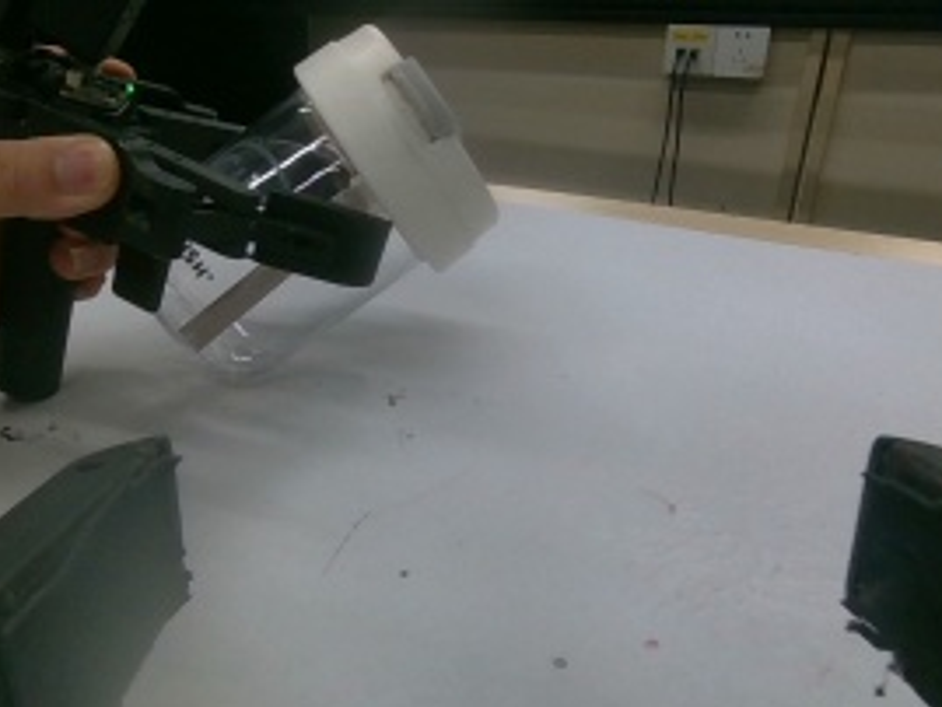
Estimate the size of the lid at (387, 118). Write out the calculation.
Physical size ≈ 7.6 cm
Opposite edges: (334, 44), (474, 240)
Apparent size = √((474 − 334)² + (240 − 44)²) = 241 px
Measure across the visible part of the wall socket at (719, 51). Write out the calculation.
Physical size ≈ 16.5 cm
Opposite edges: (667, 49), (765, 54)
Apparent size = √((765 − 667)² + (54 − 49)²) = 98 px
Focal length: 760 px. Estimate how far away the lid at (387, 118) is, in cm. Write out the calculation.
Depth = focal length × physical size ÷ apparent size = 760 × 7.6 ÷ 241 = 24.0 cm
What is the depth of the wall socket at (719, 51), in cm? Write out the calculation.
Depth = focal length × physical size ÷ apparent size = 760 × 16.5 ÷ 98 = 128.0 cm
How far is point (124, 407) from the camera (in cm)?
27.0
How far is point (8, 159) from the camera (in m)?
0.194
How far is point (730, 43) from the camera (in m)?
1.314
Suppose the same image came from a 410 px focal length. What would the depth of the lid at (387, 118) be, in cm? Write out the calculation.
Depth = focal length × physical size ÷ apparent size = 410 × 7.6 ÷ 241 = 12.9 cm
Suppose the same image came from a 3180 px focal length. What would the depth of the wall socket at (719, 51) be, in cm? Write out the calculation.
Depth = focal length × physical size ÷ apparent size = 3180 × 16.5 ÷ 98 = 535.4 cm
